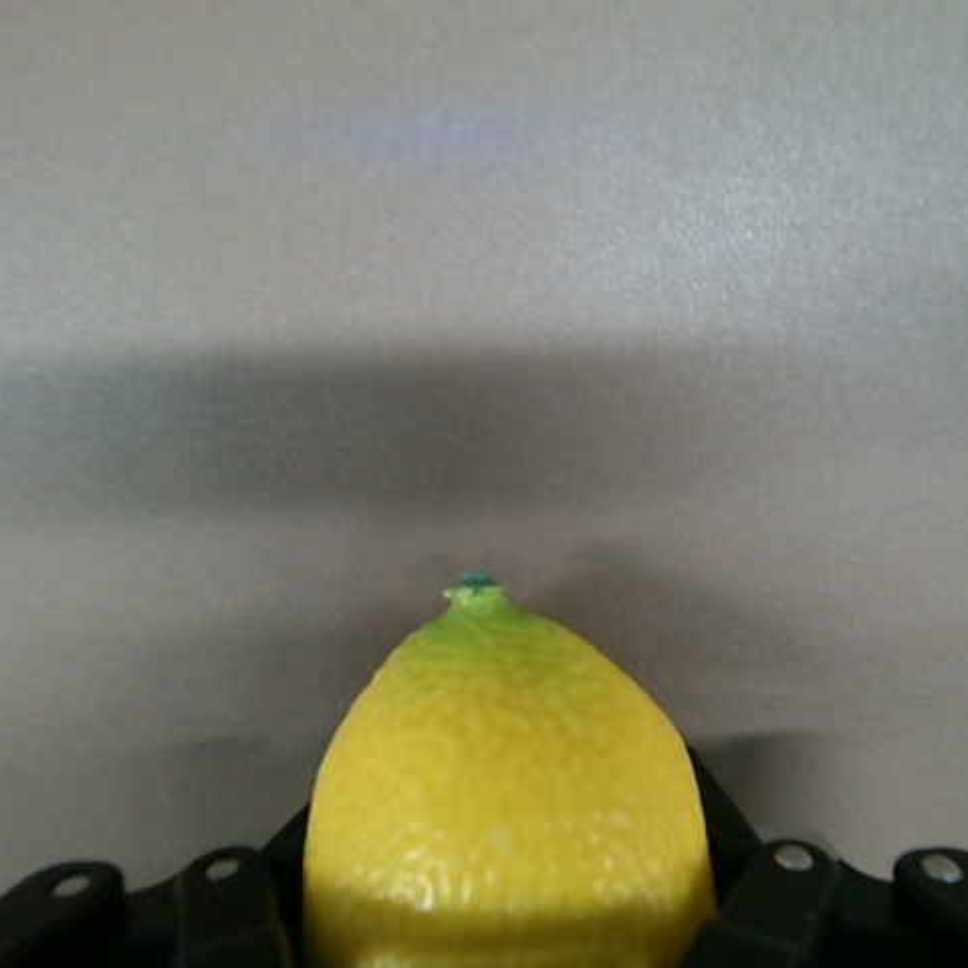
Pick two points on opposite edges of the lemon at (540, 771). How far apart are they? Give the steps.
Actual size ≈ 5.4 cm
Endpoints: (319, 771), (692, 771)
Size in pixels = 692 - 319 = 373 px
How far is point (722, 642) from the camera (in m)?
0.149
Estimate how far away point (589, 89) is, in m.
0.129
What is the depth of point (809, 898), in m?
0.101
